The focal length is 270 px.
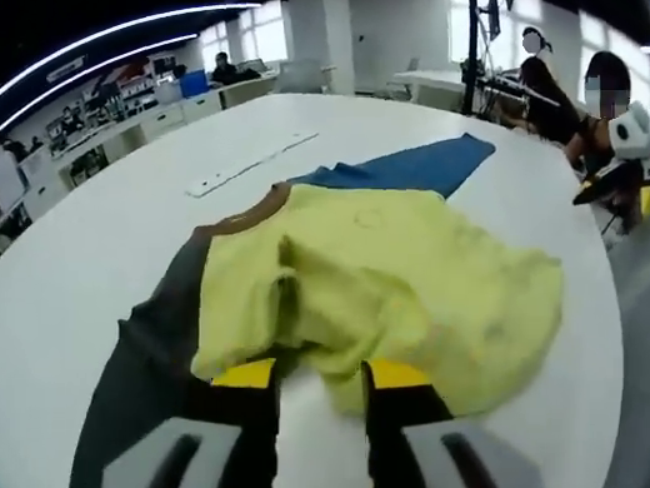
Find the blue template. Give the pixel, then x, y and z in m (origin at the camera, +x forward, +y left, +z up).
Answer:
(406, 168), at (0.363, -0.120, 0.111)

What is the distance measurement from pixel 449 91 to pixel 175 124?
2.274m

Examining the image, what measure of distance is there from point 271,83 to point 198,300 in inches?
120.06

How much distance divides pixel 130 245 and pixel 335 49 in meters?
4.374

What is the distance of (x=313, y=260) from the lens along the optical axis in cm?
16.2

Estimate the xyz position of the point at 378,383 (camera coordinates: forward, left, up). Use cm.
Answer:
(9.1, -2.1, -5.4)

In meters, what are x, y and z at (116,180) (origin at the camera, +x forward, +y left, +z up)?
(0.485, 0.509, 0.160)

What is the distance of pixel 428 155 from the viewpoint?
0.400 metres

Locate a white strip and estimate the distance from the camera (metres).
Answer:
(250, 164), 0.416 metres

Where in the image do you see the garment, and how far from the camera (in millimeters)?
(394, 302), 150 millimeters

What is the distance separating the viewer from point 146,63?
3.974m

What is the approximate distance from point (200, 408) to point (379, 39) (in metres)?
5.345

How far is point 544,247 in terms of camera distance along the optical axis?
22.8 cm

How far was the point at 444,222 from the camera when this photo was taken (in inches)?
9.39

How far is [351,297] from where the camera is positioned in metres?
0.156

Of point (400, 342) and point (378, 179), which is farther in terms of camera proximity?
point (378, 179)

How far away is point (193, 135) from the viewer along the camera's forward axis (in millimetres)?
648

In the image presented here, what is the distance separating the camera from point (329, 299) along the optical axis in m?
0.156

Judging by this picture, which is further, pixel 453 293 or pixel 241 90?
pixel 241 90

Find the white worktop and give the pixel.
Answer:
(69, 270)

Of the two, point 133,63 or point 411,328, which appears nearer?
point 411,328
